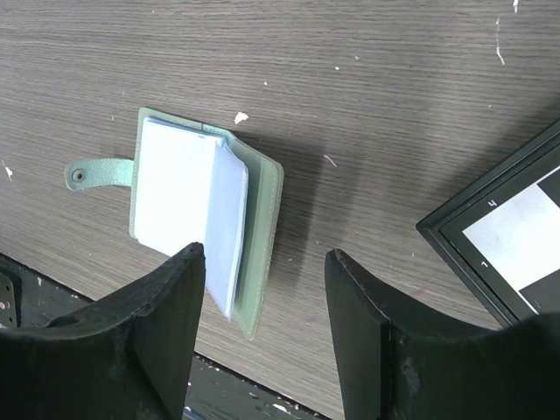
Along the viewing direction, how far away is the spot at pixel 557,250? About 6.4 inches
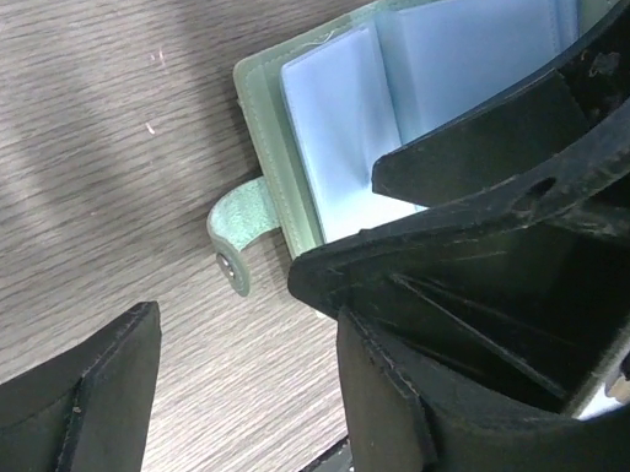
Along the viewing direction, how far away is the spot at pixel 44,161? About 5.9 inches
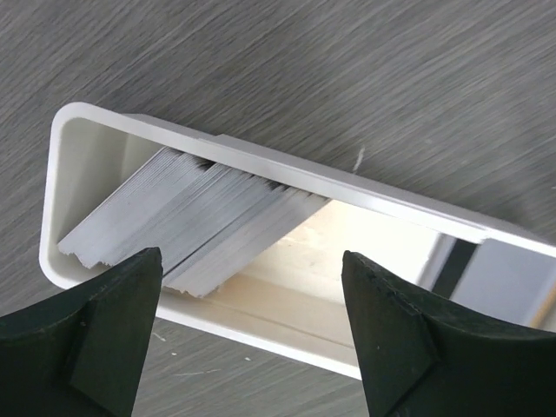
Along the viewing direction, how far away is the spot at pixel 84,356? About 3.2 inches
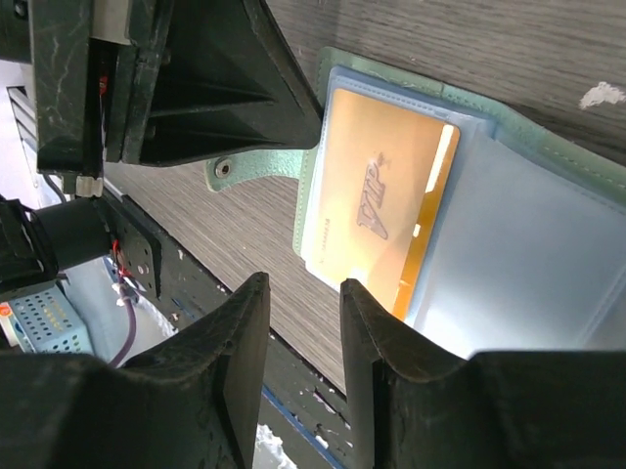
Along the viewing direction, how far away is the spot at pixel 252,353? About 4.2 inches
